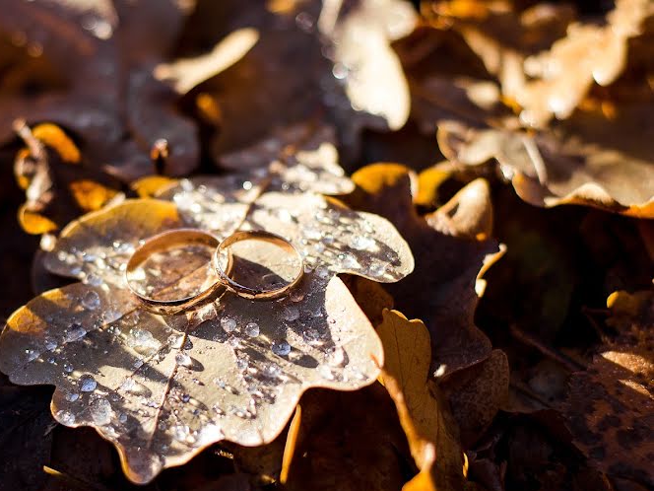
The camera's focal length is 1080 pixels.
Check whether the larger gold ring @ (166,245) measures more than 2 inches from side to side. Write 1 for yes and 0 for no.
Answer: 0
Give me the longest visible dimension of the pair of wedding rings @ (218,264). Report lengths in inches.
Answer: 1.5 inches.
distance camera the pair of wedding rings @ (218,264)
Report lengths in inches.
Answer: 8.8 inches.
